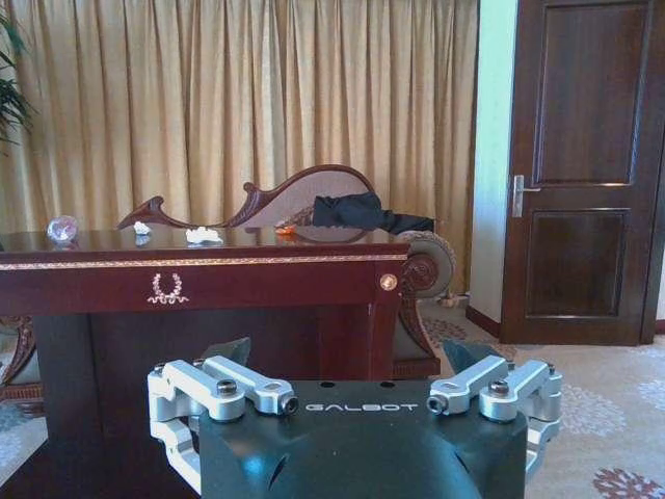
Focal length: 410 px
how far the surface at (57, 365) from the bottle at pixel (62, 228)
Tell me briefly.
About 2.0 feet apart.

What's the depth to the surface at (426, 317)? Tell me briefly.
9.4 feet from the camera.

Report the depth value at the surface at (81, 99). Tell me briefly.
Somewhere near 9.0 feet.

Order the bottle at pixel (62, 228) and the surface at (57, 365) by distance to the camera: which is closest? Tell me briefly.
Going with the bottle at pixel (62, 228).

